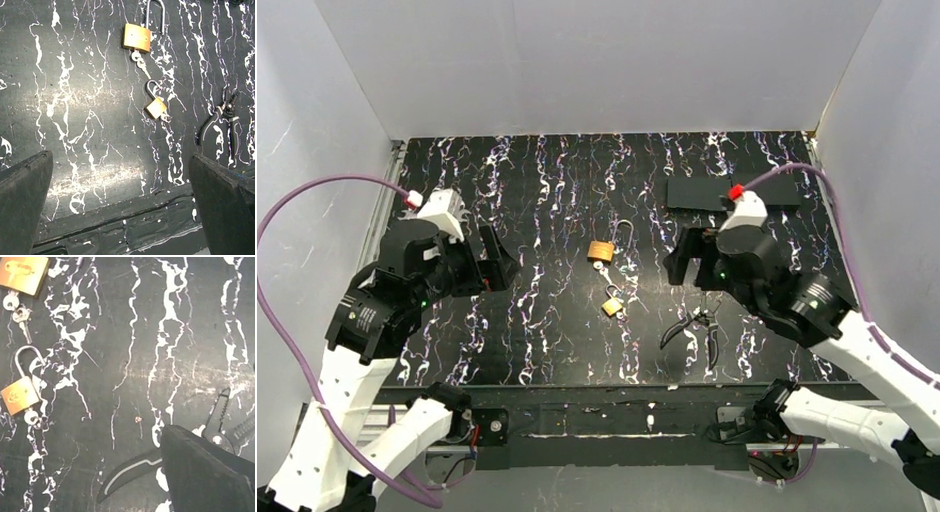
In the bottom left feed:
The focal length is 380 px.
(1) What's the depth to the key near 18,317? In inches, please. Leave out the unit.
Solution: 16.4
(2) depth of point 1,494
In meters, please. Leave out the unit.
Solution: 0.394
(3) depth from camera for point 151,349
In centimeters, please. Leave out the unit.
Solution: 39.3
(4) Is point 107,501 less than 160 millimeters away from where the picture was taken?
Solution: Nope.
